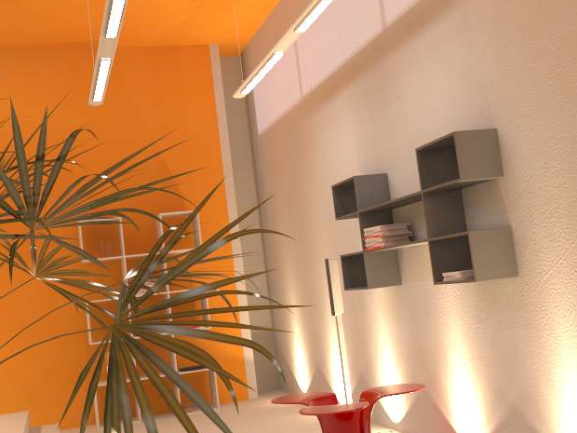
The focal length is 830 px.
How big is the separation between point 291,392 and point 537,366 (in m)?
4.82

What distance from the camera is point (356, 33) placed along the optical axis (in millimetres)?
6100

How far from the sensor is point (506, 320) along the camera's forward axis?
4.47m

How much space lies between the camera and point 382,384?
6288mm

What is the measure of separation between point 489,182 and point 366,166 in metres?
1.76

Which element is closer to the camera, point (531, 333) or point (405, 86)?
point (531, 333)

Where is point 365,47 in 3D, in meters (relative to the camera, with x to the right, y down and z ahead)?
(0.56, -1.23, 5.97)

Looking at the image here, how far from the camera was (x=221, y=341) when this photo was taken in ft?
7.82

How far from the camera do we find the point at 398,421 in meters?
6.05

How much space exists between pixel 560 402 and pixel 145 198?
18.1ft

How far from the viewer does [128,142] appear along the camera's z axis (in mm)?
8672

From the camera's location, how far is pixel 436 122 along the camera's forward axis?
5.03m

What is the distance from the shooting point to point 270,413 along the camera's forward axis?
24.9ft

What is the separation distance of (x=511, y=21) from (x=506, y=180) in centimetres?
81

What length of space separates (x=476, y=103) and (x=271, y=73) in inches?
162

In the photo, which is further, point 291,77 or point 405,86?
point 291,77

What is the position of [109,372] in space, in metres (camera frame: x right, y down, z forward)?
(-0.53, 0.46, 2.47)

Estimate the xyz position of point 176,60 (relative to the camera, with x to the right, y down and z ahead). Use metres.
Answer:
(-1.22, -1.69, 8.91)

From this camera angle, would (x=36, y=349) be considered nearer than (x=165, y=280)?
No

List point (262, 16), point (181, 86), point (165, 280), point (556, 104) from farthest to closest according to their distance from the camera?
point (181, 86), point (262, 16), point (556, 104), point (165, 280)

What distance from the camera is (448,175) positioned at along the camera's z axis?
15.7 feet

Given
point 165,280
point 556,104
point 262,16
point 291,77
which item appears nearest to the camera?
point 165,280

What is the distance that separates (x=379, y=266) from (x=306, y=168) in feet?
6.74
